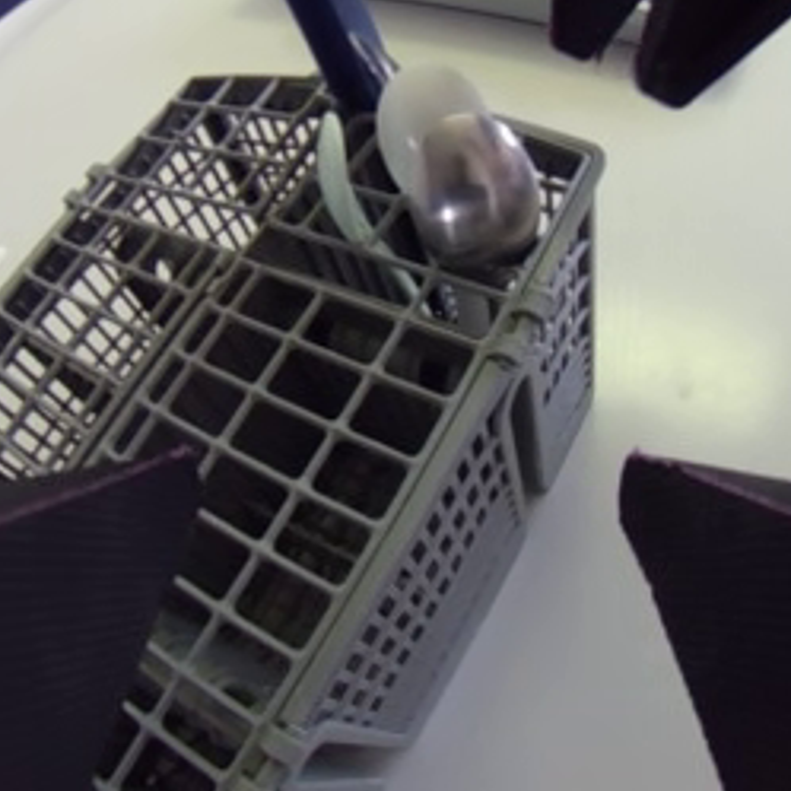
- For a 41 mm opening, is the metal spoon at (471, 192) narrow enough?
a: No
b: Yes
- b
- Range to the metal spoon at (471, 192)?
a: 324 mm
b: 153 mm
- b
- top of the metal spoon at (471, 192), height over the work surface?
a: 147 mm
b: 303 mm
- a
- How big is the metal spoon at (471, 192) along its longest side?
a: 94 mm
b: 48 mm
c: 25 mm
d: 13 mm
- b
